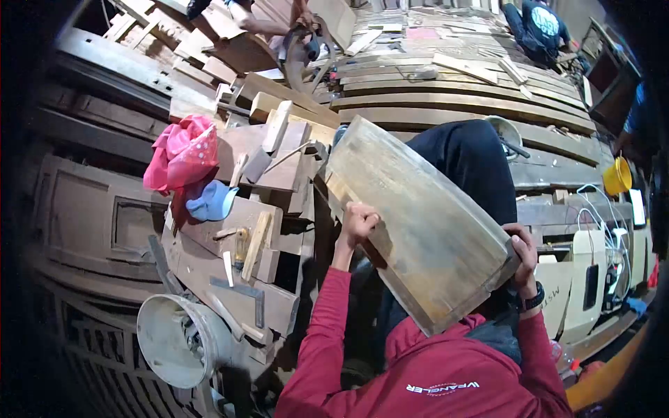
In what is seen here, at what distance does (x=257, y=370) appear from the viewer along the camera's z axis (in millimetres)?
587

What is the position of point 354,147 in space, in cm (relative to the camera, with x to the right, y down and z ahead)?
(3.6, -16.3, 58.4)

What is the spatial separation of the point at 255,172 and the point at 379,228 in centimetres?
41.4

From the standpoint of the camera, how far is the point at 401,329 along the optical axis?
1.379 ft

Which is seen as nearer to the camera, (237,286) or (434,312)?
(434,312)

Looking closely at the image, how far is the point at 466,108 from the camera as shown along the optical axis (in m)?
1.071

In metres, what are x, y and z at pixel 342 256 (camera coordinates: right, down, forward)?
(0.001, 0.117, 0.479)

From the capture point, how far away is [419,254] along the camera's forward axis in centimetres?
41.8

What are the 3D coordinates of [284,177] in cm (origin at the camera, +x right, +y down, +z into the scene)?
(-16.6, -7.8, 59.3)

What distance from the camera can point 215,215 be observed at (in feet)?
2.111

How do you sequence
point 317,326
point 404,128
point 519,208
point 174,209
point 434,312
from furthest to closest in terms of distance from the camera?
1. point 404,128
2. point 174,209
3. point 519,208
4. point 317,326
5. point 434,312

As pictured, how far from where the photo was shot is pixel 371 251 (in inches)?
20.36

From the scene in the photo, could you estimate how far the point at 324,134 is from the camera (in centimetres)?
102.6

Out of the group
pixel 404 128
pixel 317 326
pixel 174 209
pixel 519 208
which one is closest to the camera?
pixel 317 326

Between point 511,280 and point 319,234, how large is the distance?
64.5cm

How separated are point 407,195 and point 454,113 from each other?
1014mm

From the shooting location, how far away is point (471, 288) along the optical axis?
332 mm

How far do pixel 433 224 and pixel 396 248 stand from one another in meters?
0.103

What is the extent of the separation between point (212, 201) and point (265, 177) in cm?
24.6

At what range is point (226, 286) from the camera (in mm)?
577

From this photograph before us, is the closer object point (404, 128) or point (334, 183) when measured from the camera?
point (334, 183)

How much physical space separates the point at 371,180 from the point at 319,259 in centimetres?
40.2
